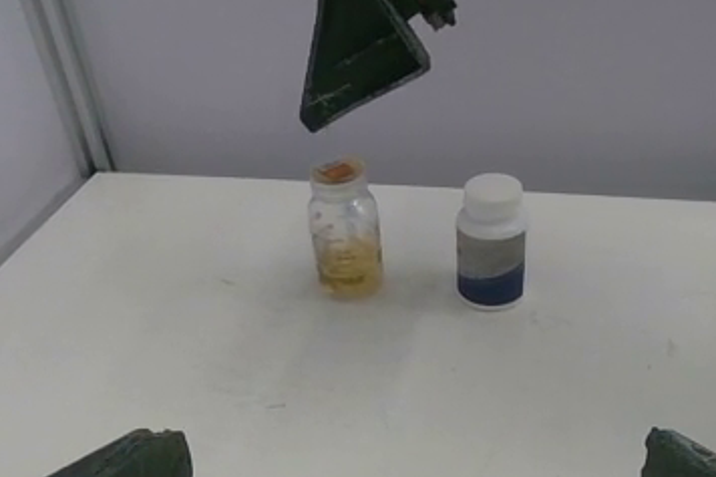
Looking through the camera, the round bottle cap located at [493, 196] is about 52.2 centimeters away.
To center on the round bottle cap located at [493, 196], the arm must translate right.
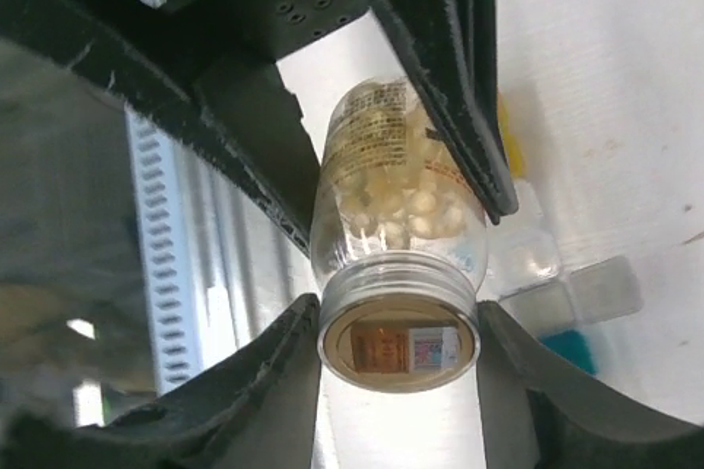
Looking through the camera, the white jar located at [399, 221] is about 14.4 centimeters away.
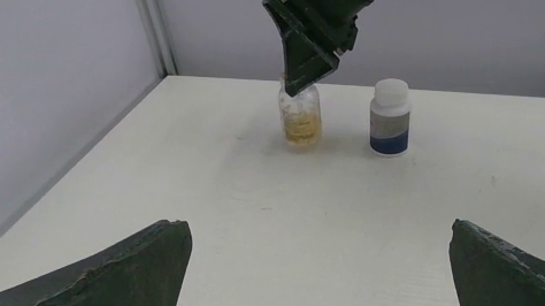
Looking through the camera, the round bottle cap located at [390, 91] is about 52.1 centimeters away.
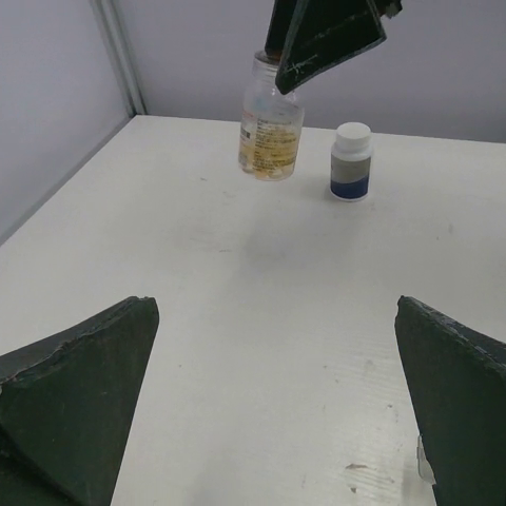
Looking through the camera, the round bottle cap located at [352, 136] is about 47.2 centimeters away.
